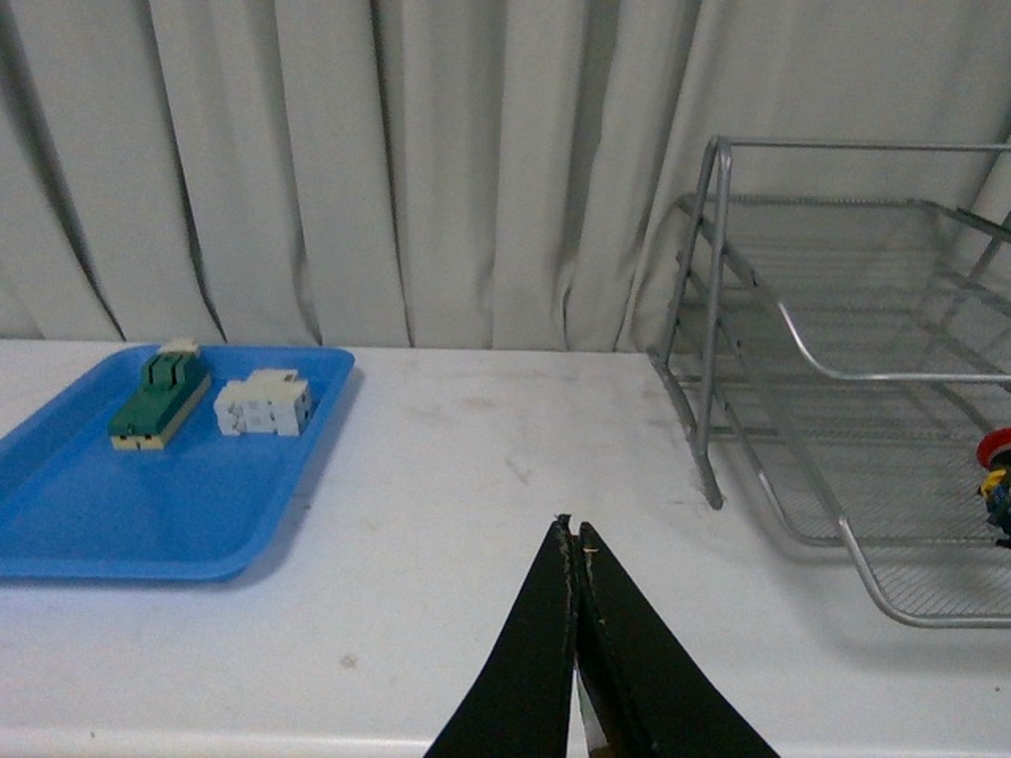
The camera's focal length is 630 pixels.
the green-and-cream block located at (x=158, y=405) aperture needed = 5.5 centimeters
closest to lens, the flat blue tray or the green-and-cream block located at (x=158, y=405) = The flat blue tray
estimated width of the white block located at (x=263, y=405) = 8.4 centimeters
